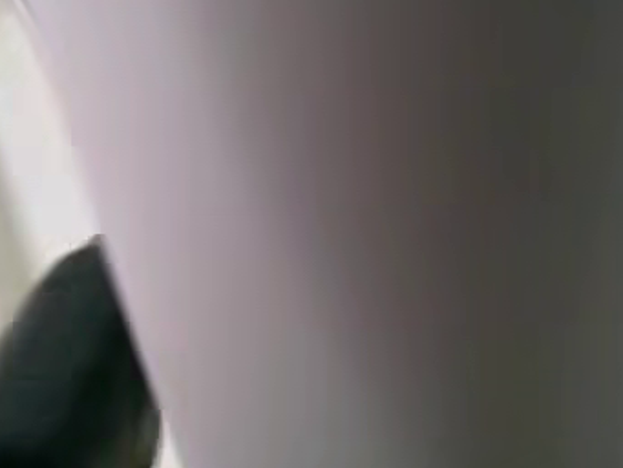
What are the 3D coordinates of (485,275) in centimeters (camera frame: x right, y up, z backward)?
(1.1, -0.3, -4.9)

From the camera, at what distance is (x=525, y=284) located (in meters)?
0.050

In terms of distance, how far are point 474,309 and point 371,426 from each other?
0.013m

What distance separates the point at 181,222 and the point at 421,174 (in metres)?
0.017

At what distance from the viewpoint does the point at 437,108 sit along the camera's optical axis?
0.139ft

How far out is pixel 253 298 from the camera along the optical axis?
0.172ft

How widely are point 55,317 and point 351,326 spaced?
1.20 inches

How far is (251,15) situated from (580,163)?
22mm

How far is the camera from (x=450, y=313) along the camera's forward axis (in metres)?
0.050

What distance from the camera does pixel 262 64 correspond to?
4.3 cm

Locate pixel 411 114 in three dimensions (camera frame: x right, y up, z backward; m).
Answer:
(0.006, 0.007, -0.043)

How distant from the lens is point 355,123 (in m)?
0.043

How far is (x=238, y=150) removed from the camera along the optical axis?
0.046m

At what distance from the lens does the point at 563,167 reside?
1.80 inches

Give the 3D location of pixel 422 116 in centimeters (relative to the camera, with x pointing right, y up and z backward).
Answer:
(0.6, 0.7, -4.3)

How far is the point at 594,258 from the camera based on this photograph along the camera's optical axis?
50mm
